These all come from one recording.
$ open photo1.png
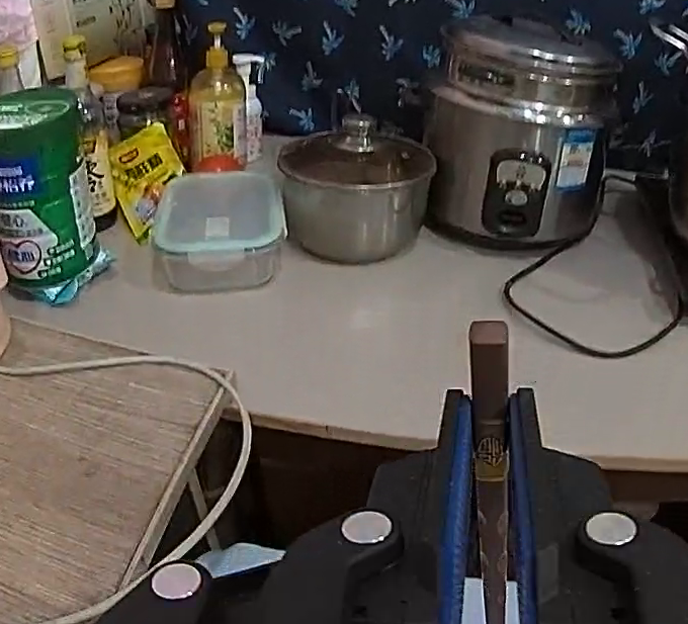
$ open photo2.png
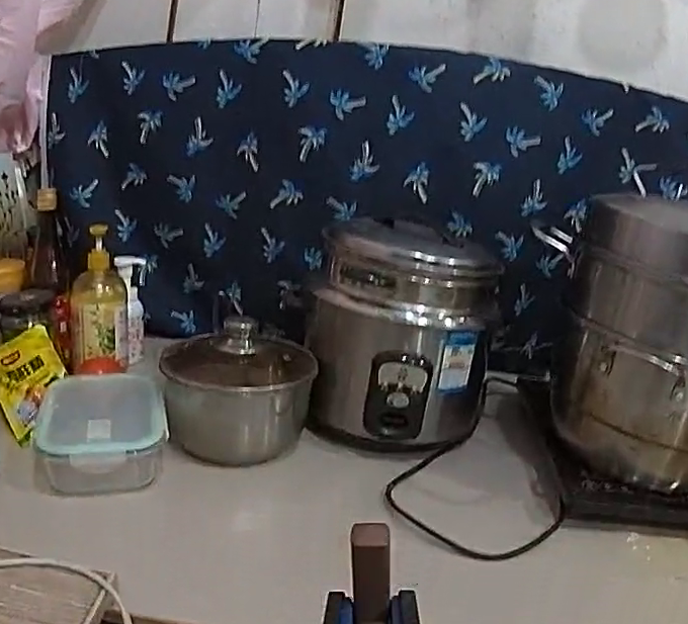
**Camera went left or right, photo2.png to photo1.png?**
left

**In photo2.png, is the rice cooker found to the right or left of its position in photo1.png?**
left

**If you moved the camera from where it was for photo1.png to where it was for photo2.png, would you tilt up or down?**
up

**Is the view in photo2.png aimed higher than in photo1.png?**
yes

